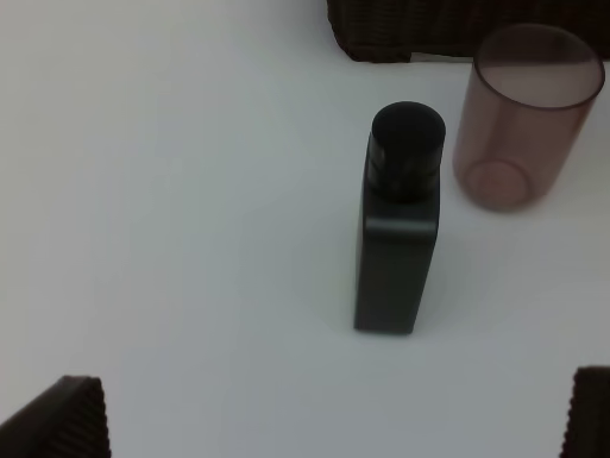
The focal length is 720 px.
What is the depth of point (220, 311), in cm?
39.2
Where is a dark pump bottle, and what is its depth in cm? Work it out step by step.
Location: (400, 184)
Edges: (360, 214), (438, 221)
Apparent span = sqrt((438 - 360)^2 + (221 - 214)^2) = 78 px
True span: about 3.4 cm
Depth = focal length * true span / apparent span = 720 * 3.4 / 78 = 31.4 cm
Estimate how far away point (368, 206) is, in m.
0.320
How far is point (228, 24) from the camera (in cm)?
53.2
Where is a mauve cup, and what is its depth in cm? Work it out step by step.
Location: (538, 80)
Edges: (473, 200), (560, 28)
Apparent span = sqrt((560 - 473)^2 + (200 - 28)^2) = 193 px
True span: about 10.7 cm
Depth = focal length * true span / apparent span = 720 * 10.7 / 193 = 39.9 cm
